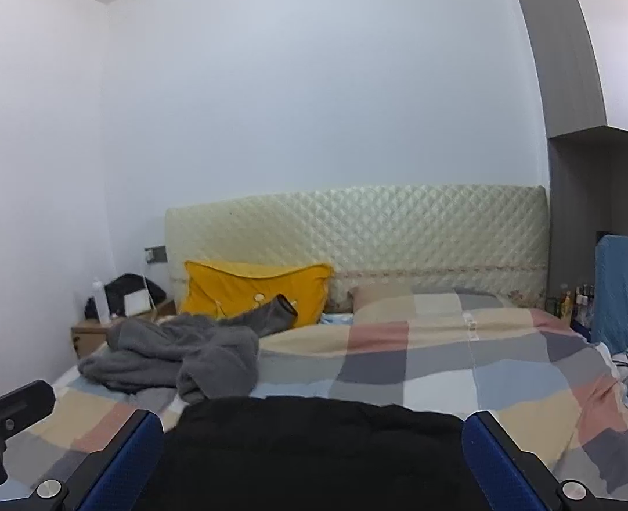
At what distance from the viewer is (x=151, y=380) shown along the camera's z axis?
0.875 m

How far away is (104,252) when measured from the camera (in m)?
1.758

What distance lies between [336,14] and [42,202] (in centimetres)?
162.2

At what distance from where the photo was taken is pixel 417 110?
4.690 ft

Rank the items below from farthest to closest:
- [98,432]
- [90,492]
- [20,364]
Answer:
[20,364] → [98,432] → [90,492]

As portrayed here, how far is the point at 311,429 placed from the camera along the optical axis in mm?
458

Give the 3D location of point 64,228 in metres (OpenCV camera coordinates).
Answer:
(-1.235, -0.184, 1.463)

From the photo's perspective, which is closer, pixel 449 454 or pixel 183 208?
pixel 449 454

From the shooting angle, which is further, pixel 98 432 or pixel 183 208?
pixel 183 208

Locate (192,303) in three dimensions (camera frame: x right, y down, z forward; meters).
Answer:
(-0.516, 0.195, 1.443)

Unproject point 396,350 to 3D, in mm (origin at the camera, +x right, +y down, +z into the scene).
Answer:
(240, 271, 990)

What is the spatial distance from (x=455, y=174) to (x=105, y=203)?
1814 millimetres

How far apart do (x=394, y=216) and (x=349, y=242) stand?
0.714 feet

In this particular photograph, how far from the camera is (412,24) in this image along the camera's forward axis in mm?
1359

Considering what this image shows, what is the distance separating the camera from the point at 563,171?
1.271 metres

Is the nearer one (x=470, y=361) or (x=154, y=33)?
(x=470, y=361)

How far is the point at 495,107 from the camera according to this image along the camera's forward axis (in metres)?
1.356

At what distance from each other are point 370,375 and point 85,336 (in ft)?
4.421

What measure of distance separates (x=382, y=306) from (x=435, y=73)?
1.056 metres

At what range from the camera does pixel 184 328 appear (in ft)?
3.685

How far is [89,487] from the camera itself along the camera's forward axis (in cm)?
6.2

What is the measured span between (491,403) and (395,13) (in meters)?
1.619

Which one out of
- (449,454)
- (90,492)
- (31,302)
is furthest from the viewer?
(31,302)
